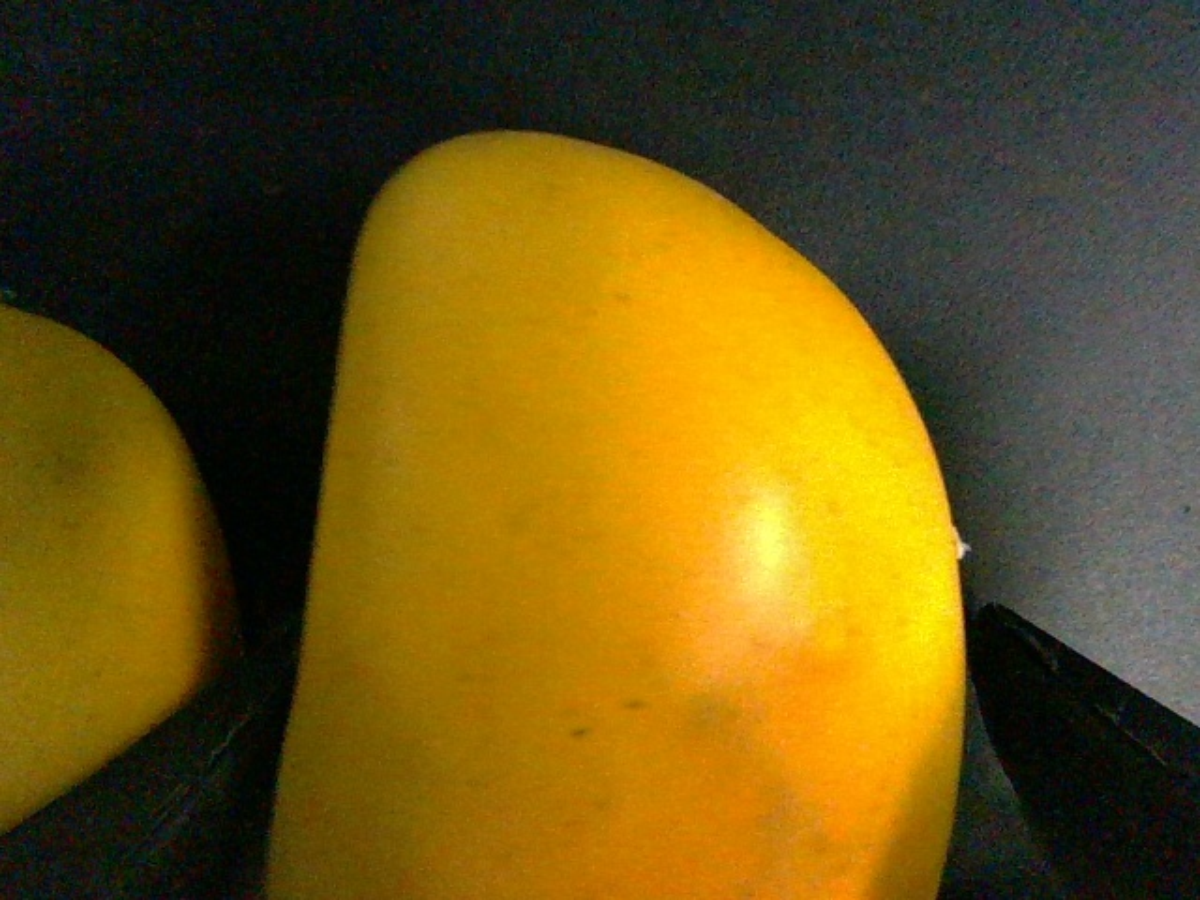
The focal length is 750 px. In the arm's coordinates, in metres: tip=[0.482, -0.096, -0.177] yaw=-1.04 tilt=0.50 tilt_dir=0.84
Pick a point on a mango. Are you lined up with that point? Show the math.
Mango: at (619, 544)
Spot straight below the gripper: (659, 626)
Gap right in the image: about 0.000 m
Gap up in the image: about 0.017 m
Image right, in the arm's axes = (cos(yaw), sin(yaw)) = (cos(-1.04), sin(-1.04)) = (0.506, -0.862)
Image up, in the arm's axes = (-sin(yaw), cos(yaw)) = (0.862, 0.506)
Move = gap right * image right + gap up * image up = 0.000 * (0.506, -0.862) + 0.017 * (0.862, 0.506) = (0.015, 0.009) m
New position = tip + move = (0.482, -0.096) + (0.015, 0.009) = (0.497, -0.087) m
Distance to move = sqrt(0.015^2 + 0.009^2) = 0.017 m
Lined up (within 0.02 m)? 0.017 < 0.02, so yes
